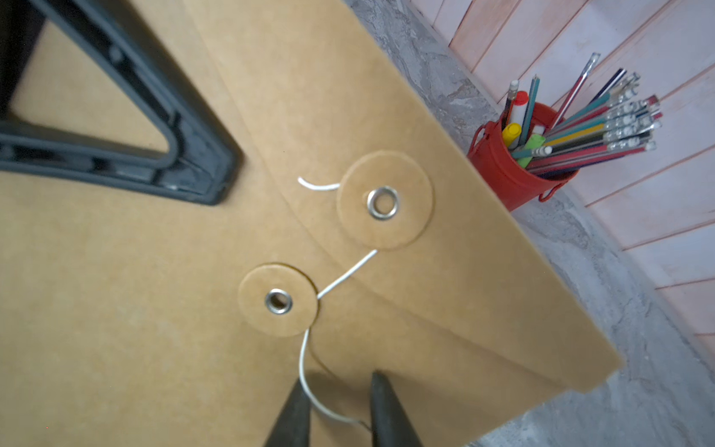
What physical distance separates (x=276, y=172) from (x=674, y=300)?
617mm

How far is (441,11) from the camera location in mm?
528

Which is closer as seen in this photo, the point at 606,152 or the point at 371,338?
the point at 371,338

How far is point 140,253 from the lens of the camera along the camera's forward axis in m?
0.080

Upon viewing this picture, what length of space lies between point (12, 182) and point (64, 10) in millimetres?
49

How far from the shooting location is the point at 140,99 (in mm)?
63

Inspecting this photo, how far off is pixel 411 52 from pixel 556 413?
1.720 feet

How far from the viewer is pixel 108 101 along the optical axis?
0.217 feet

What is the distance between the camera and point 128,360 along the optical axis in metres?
0.091

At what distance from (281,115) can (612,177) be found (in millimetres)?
536

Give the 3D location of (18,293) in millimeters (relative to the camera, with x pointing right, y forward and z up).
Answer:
(-108, 85, -21)

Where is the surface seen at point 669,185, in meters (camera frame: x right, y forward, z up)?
(0.405, 0.395, 0.046)

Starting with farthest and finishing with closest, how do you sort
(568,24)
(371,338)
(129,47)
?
1. (568,24)
2. (371,338)
3. (129,47)

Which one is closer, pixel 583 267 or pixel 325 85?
pixel 325 85

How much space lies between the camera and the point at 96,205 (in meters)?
0.076

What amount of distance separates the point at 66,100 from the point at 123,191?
23 mm

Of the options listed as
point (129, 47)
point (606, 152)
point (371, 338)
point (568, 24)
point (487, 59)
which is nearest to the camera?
point (129, 47)

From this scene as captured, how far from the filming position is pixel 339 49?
6.3 cm

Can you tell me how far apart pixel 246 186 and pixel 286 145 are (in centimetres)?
1.6

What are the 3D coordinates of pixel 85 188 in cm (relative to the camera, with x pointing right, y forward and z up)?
(-7.5, 7.5, 0.9)

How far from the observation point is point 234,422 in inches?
3.71

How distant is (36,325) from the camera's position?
88mm

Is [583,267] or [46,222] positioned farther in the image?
[583,267]
